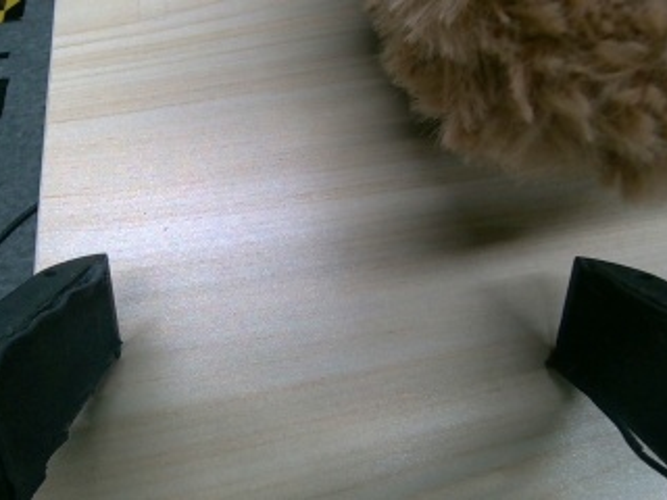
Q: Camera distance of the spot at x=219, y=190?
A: 0.116 m
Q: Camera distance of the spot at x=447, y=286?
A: 0.110 m
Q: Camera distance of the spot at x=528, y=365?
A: 0.103 m
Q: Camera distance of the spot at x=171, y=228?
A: 0.111 m
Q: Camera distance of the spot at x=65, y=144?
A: 0.120 m
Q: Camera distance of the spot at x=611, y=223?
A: 0.121 m
